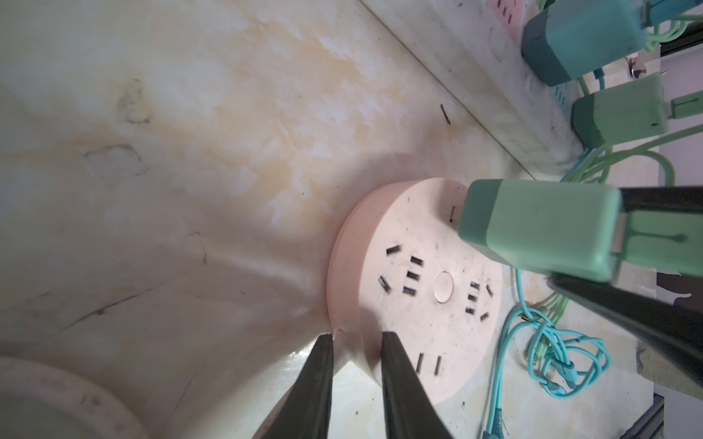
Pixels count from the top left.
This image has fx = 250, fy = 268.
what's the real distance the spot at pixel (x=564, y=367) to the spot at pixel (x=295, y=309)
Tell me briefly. Close to 25.3 cm.
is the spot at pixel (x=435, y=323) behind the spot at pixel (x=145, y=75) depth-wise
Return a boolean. True
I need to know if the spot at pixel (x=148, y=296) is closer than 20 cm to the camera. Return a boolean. True
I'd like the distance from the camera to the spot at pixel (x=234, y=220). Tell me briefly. Approximately 9.6 cm.
